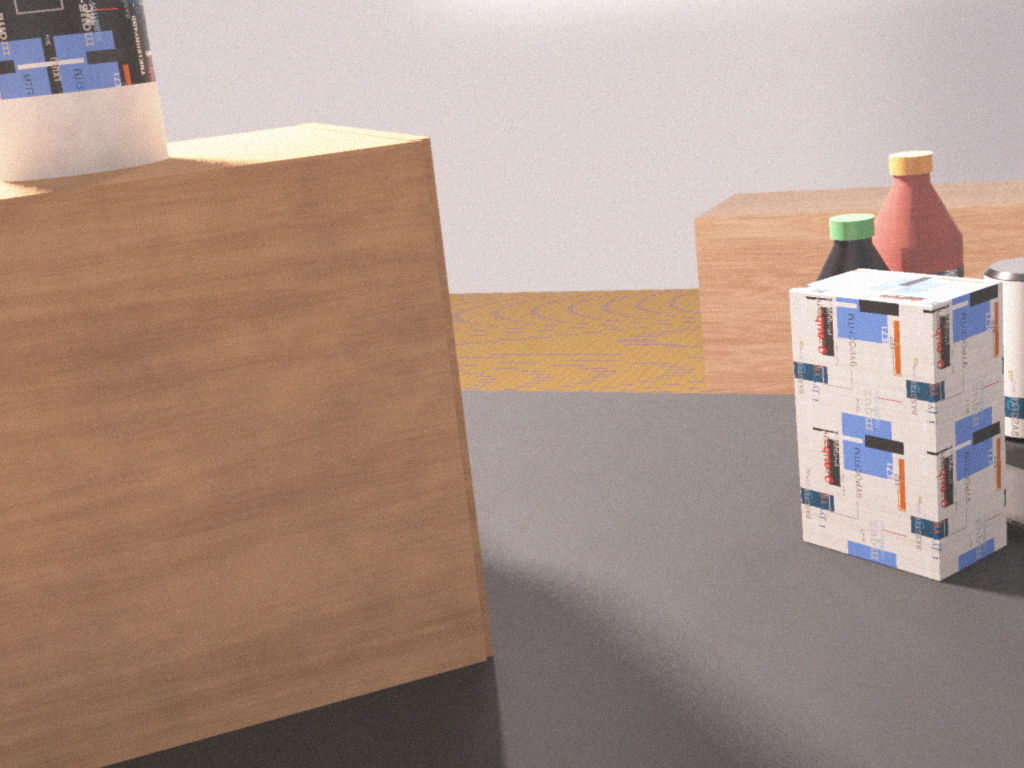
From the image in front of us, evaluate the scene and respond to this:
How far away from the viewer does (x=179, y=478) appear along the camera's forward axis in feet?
2.098

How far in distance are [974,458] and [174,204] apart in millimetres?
453

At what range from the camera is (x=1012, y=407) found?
0.951 meters

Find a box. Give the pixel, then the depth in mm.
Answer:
(901, 418), 745 mm

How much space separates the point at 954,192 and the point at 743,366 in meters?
0.664

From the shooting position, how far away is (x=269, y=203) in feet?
2.063

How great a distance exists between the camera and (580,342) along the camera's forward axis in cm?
501.5

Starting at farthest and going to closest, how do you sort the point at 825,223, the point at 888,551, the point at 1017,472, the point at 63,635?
the point at 825,223 → the point at 1017,472 → the point at 888,551 → the point at 63,635

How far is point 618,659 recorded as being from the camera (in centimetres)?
70.4

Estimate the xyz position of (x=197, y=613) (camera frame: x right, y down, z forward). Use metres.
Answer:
(-0.153, 0.111, 0.656)

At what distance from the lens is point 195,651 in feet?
2.165

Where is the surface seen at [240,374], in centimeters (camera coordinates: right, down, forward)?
(-12.9, -0.4, 64.0)

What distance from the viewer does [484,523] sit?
0.918 meters

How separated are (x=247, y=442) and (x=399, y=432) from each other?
2.98 inches

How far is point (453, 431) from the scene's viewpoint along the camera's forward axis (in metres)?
0.686

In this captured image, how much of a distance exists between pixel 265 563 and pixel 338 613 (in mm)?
48

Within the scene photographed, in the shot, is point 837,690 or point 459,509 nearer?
point 837,690

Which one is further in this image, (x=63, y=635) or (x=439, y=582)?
(x=439, y=582)
